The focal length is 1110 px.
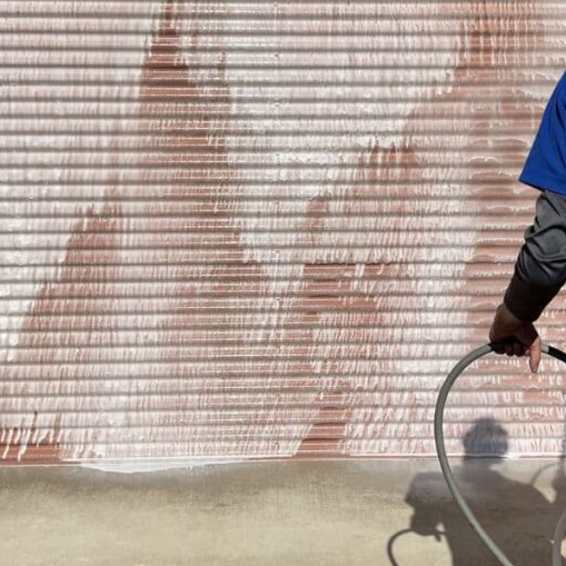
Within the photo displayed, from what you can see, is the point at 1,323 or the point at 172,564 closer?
the point at 172,564

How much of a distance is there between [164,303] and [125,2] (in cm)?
136

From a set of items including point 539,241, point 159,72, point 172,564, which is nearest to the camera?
point 539,241

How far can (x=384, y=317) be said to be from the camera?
5.20 meters

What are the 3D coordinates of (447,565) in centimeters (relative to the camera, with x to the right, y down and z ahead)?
(60, 103, 401)

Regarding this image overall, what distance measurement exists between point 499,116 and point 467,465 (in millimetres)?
1626

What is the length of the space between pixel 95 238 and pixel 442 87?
1741mm

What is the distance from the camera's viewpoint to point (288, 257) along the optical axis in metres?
5.17

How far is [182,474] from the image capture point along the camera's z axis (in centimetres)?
504

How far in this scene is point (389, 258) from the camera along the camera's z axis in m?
5.19

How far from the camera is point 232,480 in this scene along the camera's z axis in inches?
194

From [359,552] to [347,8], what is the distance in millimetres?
2461

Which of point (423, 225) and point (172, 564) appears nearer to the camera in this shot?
point (172, 564)

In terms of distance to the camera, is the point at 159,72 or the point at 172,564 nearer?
the point at 172,564

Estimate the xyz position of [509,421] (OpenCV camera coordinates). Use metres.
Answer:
(1.07, 0.66, 5.20)

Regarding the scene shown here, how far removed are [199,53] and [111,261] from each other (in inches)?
40.5

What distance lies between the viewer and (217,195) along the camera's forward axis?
5154mm

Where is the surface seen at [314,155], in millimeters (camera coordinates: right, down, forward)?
(145, -588, 5160)

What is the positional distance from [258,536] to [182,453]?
997 mm

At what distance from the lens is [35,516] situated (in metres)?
4.55

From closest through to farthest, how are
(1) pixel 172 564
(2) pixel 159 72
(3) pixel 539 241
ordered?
(3) pixel 539 241, (1) pixel 172 564, (2) pixel 159 72

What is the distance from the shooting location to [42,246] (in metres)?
5.16

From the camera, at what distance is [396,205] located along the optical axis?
517 centimetres
